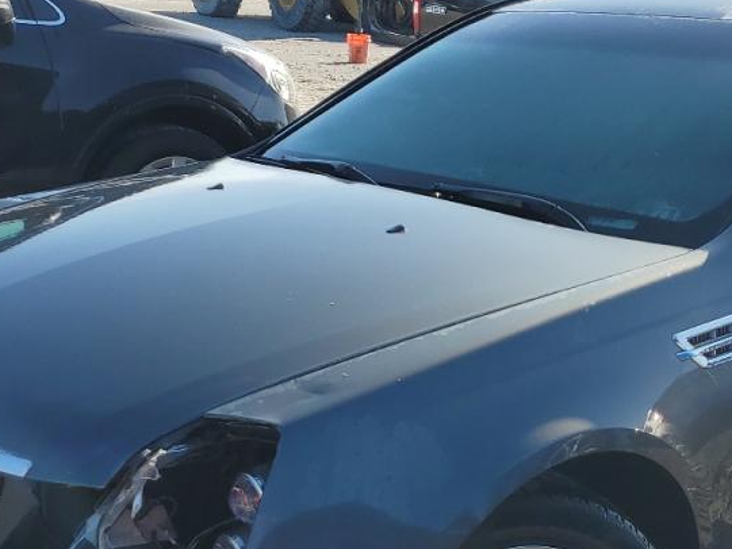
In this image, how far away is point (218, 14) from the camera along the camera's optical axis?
23.5 meters

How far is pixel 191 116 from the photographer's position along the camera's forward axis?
6138mm

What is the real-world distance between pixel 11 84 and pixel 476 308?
143 inches

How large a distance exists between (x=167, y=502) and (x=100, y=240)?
951 mm

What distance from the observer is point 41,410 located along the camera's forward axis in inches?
93.8

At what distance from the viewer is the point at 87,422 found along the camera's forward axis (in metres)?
2.32

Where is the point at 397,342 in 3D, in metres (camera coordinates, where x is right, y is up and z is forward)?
(0.06, -0.13, 2.45)

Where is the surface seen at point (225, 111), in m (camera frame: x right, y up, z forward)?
(-0.62, 0.72, 6.15)

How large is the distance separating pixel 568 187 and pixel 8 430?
1.46 m

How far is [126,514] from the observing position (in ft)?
7.42

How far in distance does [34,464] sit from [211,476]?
30cm

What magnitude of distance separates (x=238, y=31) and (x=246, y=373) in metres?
19.7

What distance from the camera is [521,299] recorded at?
2.61m

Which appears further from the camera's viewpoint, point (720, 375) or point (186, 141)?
point (186, 141)

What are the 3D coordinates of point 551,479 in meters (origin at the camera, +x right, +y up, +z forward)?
(0.36, -0.39, 2.53)

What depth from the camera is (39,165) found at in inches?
229

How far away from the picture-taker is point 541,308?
2.57 m

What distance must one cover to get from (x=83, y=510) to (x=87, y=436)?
0.13 meters

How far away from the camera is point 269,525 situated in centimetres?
216

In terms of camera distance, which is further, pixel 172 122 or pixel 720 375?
pixel 172 122
